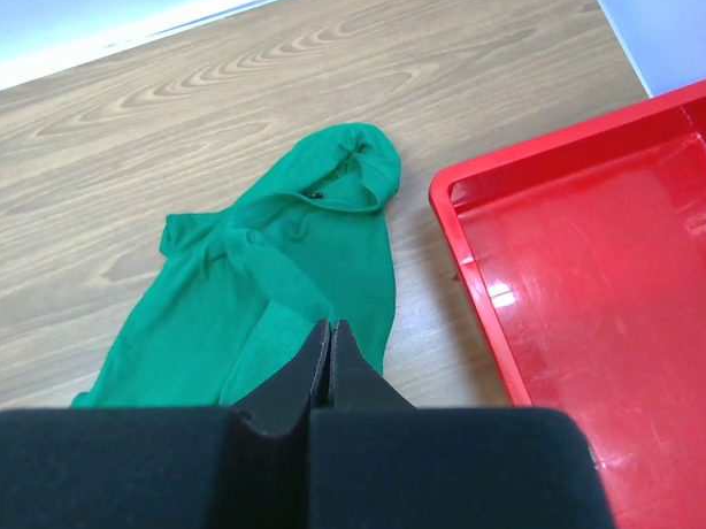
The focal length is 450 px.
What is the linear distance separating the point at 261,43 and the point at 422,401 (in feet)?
1.280

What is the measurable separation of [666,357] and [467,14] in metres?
0.377

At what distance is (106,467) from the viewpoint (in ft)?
0.102

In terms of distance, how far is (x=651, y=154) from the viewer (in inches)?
16.37

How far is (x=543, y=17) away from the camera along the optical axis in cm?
46.1

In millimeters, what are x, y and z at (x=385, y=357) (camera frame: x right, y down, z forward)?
(28, 81, 393)

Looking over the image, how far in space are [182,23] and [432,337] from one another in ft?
1.370

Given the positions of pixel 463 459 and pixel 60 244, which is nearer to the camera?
pixel 463 459

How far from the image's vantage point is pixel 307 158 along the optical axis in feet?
1.380

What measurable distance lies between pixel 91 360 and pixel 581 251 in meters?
0.453

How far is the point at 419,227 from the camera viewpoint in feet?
1.371

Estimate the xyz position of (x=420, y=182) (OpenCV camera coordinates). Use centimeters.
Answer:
(6.3, -7.7, 42.7)

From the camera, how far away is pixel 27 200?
44.4 cm

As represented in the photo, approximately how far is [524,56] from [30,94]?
0.513m

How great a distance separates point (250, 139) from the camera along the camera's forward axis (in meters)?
0.446

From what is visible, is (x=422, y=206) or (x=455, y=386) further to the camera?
(x=422, y=206)

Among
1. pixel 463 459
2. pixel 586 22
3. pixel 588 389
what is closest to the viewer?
pixel 463 459

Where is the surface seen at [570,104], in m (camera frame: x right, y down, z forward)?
(0.212, -0.156, 0.438)

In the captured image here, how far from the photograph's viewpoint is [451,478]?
0.030 m

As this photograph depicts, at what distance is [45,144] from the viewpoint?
1.498ft

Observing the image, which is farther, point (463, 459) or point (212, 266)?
point (212, 266)

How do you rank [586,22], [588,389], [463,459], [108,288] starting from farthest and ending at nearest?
[586,22] → [108,288] → [588,389] → [463,459]

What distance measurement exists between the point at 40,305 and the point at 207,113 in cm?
24.4
